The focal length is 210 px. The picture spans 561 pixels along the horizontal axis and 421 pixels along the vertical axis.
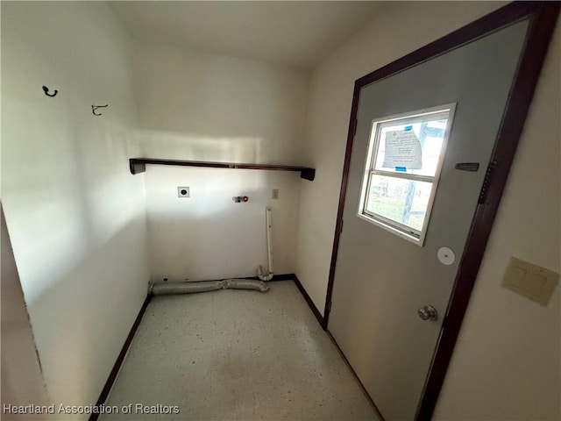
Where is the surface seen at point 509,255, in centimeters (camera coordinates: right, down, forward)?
(80, 16, 73)

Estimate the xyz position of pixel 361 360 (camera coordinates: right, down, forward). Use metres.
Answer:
(0.57, 1.06, 1.48)

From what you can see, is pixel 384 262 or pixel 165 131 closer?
pixel 384 262

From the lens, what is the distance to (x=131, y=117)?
1772mm

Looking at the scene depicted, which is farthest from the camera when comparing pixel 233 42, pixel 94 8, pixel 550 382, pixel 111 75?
pixel 233 42

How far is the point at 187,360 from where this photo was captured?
1.59 metres

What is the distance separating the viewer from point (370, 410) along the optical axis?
1.35 m

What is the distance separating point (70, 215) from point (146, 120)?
1297 millimetres

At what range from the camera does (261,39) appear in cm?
167

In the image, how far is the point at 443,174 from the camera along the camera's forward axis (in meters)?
0.93

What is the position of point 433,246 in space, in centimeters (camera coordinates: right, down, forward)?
(71, 17, 98)

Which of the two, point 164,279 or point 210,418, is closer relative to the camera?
point 210,418

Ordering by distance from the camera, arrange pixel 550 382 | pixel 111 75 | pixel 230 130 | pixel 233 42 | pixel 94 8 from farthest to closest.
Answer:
pixel 230 130
pixel 233 42
pixel 111 75
pixel 94 8
pixel 550 382

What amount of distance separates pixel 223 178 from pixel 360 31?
167cm

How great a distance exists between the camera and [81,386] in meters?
1.09

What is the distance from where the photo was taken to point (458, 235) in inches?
34.4

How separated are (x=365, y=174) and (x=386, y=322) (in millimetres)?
930

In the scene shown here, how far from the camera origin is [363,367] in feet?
4.80

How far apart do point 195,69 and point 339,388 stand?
9.40ft

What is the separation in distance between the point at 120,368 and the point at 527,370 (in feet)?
7.19

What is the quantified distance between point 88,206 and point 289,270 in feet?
7.02

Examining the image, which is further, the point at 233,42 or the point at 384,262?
the point at 233,42

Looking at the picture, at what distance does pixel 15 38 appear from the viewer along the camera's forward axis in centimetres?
71
